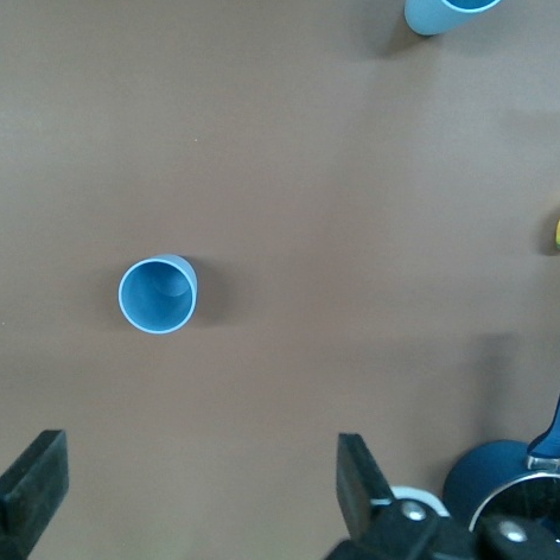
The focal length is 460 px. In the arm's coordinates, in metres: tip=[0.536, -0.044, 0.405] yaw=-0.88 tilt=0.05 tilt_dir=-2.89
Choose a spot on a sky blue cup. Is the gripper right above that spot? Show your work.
Sky blue cup: pixel (158, 287)
Spot straight below the gripper: (231, 272)
Gap right in the picture ≈ -0.090 m
Gap up in the picture ≈ -0.018 m
Picture right, in the arm's axes = (cos(yaw), sin(yaw)) = (cos(-0.88), sin(-0.88)) = (0.637, -0.771)
Picture up, in the arm's axes = (-sin(yaw), cos(yaw)) = (0.771, 0.637)
Move = gap right × picture right + gap up × picture up = -0.090 × (0.637, -0.771) + (-0.018) × (0.771, 0.637) = (-0.071, 0.058) m
Target = tip + move = (0.536, -0.044) + (-0.071, 0.058) = (0.465, 0.014) m
Length of the move = √((-0.071)² + 0.058²) = 0.092 m
Lined up (within 0.02 m)? 0.092 ≥ 0.02, so no
